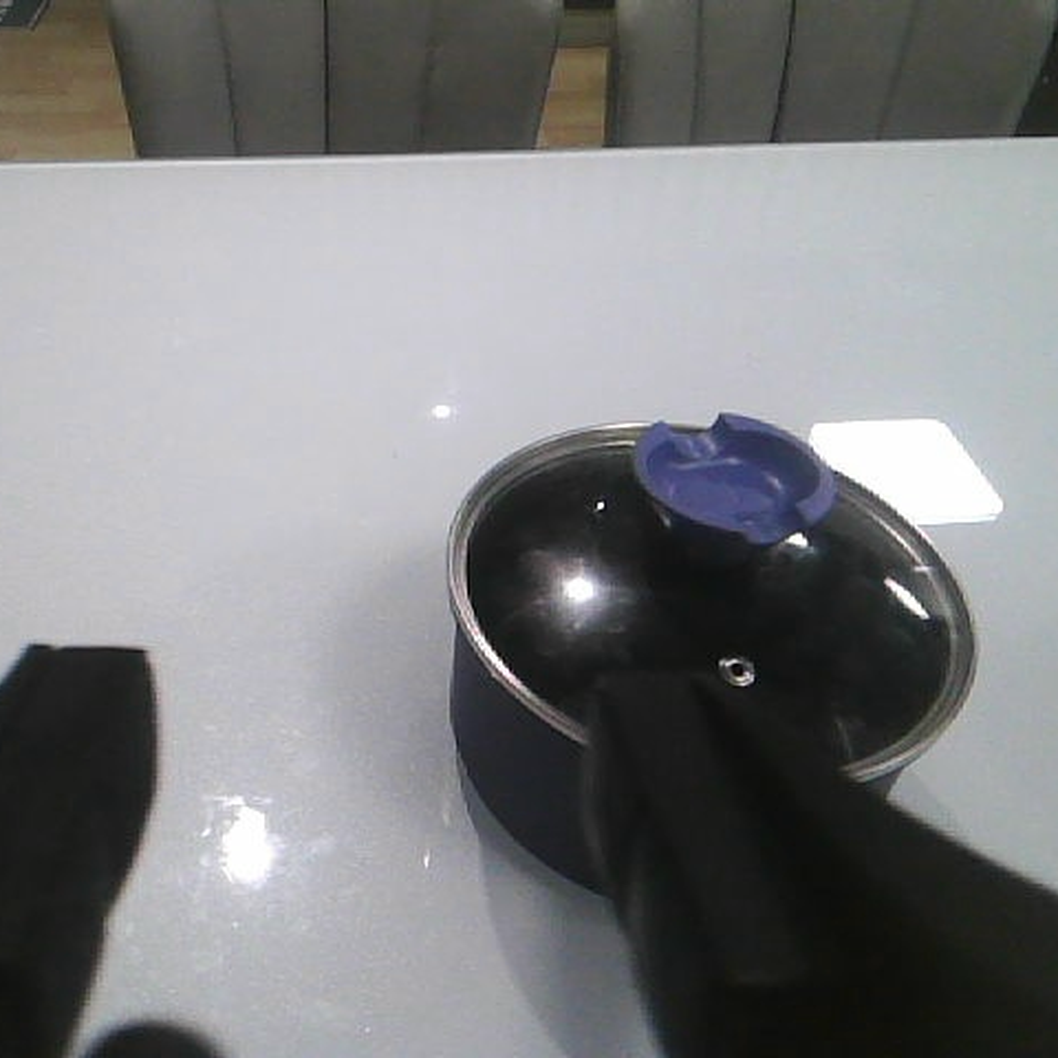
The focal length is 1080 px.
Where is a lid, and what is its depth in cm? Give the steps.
Position in the image: (840, 618)
Endpoints: (450, 563), (971, 629)
Span in the image = sqrt((971 - 450)**2 + (629 - 563)**2) = 525 px
Real span ~ 17.0 cm
Distance = focal length * real span / span in the image = 1080 * 17.0 / 525 = 35.0 cm
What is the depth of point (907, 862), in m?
0.077
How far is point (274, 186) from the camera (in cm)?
80.8
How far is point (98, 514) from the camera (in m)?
0.529
